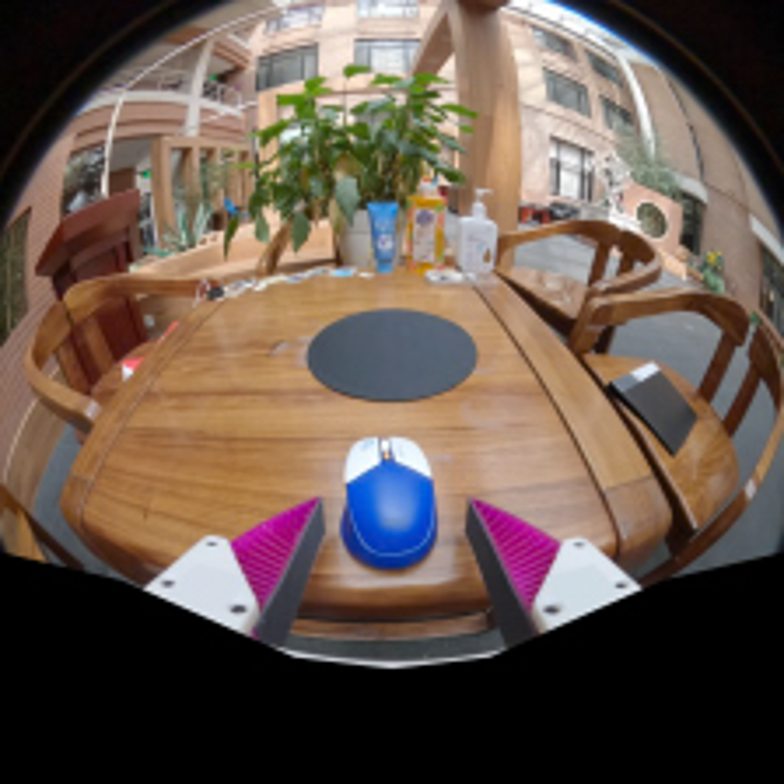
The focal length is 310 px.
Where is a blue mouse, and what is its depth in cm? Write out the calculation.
Location: (390, 498)
Endpoints: (348, 504), (432, 504)
Size in pixels = 432 - 348 = 84 px
Real size ≈ 5.3 cm
Distance from the camera = focal length × real size / size in pixels = 310 × 5.3 / 84 = 19.6 cm
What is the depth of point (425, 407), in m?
0.30
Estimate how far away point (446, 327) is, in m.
0.42
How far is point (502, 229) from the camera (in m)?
1.49
